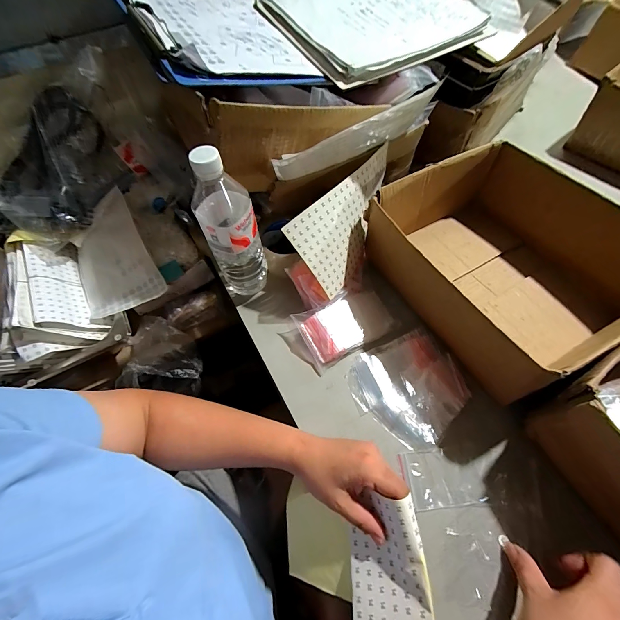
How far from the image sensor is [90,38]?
1.525 feet

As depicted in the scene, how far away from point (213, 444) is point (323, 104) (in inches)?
17.50

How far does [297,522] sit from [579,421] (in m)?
0.315

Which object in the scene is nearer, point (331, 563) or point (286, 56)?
point (331, 563)

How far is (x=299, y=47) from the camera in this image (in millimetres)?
441

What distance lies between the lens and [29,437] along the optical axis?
216 mm

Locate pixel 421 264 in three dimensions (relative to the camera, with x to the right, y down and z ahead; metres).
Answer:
(0.141, -0.058, 0.397)

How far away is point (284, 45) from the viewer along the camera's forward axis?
1.423 ft

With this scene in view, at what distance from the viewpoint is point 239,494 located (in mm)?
514

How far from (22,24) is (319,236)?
1.738 ft

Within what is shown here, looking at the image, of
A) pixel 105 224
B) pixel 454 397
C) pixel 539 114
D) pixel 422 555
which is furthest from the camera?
pixel 539 114

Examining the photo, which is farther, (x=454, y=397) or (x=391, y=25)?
(x=391, y=25)

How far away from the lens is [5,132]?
497 millimetres

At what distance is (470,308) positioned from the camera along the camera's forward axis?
13.63 inches

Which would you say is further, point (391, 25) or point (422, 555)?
point (391, 25)

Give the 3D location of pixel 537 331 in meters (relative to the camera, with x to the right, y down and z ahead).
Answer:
(0.324, 0.031, 0.447)

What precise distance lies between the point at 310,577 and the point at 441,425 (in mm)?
228

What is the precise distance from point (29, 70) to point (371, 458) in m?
0.700

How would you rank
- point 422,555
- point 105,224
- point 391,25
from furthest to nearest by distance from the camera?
1. point 105,224
2. point 391,25
3. point 422,555

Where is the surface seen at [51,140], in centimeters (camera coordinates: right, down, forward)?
(-42.2, -27.8, 51.2)

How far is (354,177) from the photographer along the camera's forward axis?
1.468 ft

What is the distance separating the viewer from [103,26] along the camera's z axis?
473 millimetres

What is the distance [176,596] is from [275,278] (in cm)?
39.4
